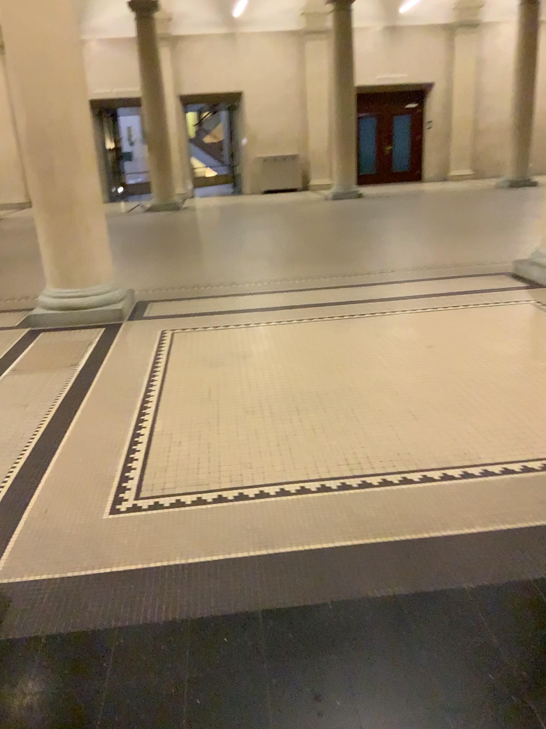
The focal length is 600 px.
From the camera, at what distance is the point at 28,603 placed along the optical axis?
180cm

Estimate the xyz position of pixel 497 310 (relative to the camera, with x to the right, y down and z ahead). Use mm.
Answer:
(1701, -347, 4555)

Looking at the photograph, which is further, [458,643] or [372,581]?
[372,581]

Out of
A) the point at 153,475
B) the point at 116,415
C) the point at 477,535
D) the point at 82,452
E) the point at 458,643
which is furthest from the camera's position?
the point at 116,415

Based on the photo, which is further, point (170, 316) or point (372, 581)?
point (170, 316)

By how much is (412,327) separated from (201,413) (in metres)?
1.88

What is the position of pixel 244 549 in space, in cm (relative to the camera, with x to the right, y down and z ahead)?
(-9, 64, 201)

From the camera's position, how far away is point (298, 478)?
7.88ft

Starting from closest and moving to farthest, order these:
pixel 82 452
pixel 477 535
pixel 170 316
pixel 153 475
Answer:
pixel 477 535 < pixel 153 475 < pixel 82 452 < pixel 170 316

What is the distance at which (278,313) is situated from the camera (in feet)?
15.8

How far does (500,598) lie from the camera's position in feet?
5.67

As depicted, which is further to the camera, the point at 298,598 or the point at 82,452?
the point at 82,452

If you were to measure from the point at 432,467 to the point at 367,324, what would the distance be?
6.87 ft

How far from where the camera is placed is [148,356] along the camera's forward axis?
13.1 ft

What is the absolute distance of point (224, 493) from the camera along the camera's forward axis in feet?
7.67

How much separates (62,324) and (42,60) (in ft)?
6.25

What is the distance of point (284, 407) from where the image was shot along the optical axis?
3.07 metres

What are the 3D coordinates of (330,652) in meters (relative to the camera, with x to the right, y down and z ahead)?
(0.15, 0.76, 1.57)

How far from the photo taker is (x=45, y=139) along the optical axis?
447 cm

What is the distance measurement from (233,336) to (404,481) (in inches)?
86.3

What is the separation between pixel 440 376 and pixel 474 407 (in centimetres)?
42

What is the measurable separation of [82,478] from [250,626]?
111 cm

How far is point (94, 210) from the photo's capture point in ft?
15.1
